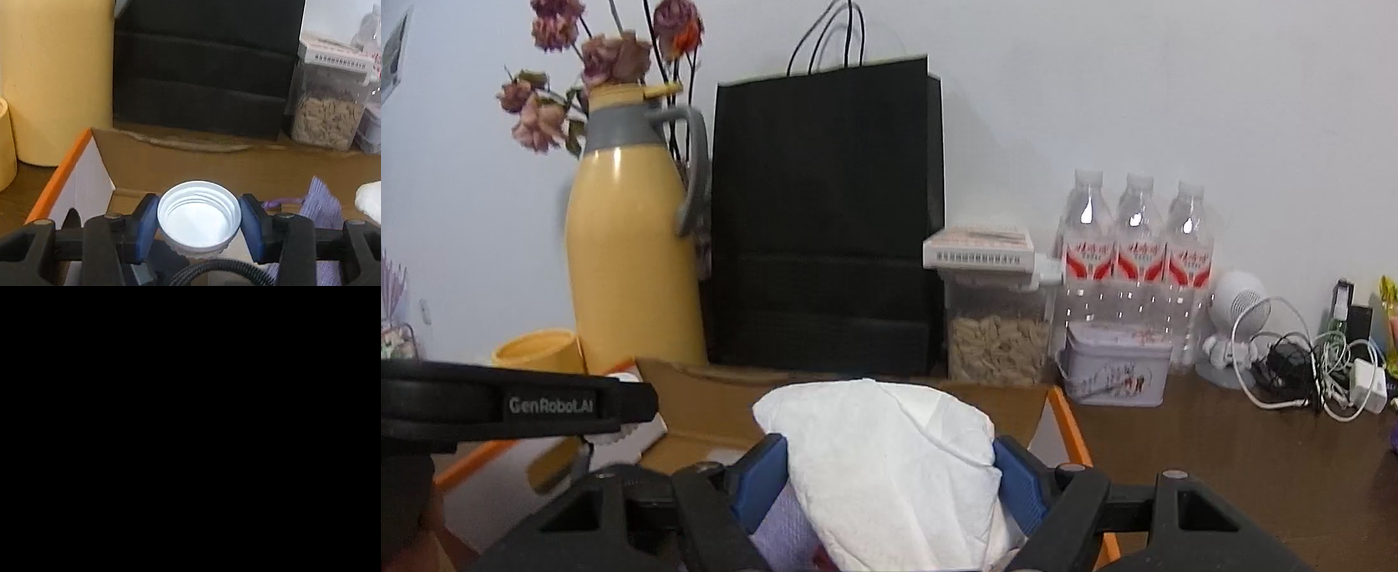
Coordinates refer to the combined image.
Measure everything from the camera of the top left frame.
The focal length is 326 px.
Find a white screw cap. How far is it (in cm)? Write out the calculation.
Position in the image: (198, 219)
Edges: (199, 180), (199, 258)
Span in pixels = 258 - 180 = 78 px
Physical span: about 3.4 cm
Distance from the camera = focal length * physical span / span in pixels = 326 * 3.4 / 78 = 14.2 cm
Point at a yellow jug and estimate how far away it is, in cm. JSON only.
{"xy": [55, 40], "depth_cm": 28.5}
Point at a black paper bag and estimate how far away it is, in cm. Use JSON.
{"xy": [216, 14], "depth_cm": 41.2}
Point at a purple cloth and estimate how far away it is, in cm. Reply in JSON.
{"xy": [322, 206], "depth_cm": 23.1}
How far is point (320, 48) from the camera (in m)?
0.37
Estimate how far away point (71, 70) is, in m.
0.31
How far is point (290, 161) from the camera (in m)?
0.30
